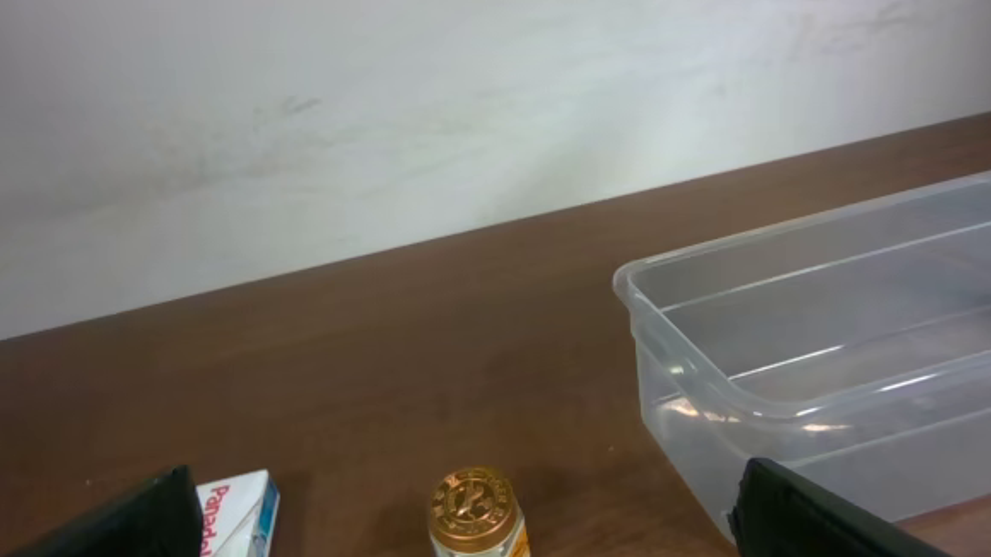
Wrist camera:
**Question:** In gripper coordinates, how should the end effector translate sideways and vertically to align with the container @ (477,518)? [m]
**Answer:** right by 0.002 m, then down by 0.117 m

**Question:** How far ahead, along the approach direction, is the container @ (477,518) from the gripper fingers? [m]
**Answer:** 0.100 m

